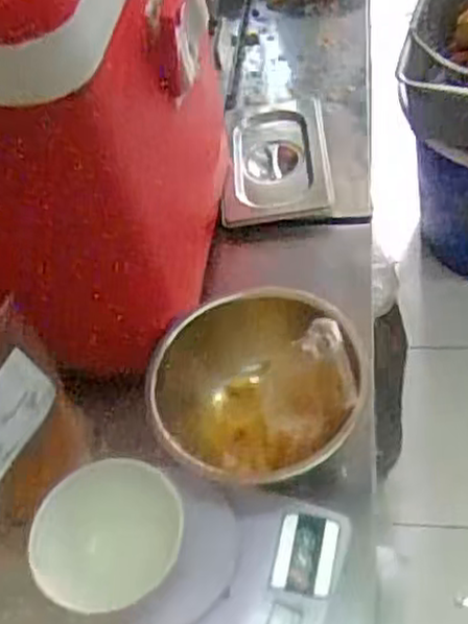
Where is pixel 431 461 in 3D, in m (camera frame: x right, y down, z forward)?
(0.382, 0.289, 1.459)

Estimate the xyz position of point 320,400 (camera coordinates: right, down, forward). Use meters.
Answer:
(0.067, 0.069, 0.594)

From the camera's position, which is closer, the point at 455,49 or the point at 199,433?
the point at 199,433

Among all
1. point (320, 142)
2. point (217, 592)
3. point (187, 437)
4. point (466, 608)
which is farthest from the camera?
point (466, 608)

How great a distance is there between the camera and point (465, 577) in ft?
4.257

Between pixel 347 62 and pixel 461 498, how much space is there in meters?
0.866

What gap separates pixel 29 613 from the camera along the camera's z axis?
23.31 inches

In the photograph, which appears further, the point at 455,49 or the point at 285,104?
the point at 455,49

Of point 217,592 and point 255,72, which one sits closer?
point 217,592

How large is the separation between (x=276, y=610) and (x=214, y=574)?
5.1 cm

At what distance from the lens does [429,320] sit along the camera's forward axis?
1623 mm

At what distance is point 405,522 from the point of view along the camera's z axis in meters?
1.383

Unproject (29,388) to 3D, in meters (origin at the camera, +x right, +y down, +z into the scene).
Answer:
(-0.143, 0.054, 0.546)

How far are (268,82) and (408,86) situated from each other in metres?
0.460

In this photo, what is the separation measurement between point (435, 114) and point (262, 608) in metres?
0.928

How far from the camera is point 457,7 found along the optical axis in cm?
133.8

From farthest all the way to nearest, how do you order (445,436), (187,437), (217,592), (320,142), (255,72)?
(445,436) → (255,72) → (320,142) → (187,437) → (217,592)

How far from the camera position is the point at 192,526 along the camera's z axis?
56.0 cm

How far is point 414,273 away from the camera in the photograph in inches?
66.04

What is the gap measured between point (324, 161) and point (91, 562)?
462 mm

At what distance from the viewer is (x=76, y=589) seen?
0.522 metres

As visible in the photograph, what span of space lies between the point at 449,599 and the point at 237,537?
0.866 meters

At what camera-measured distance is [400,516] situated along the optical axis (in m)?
1.390
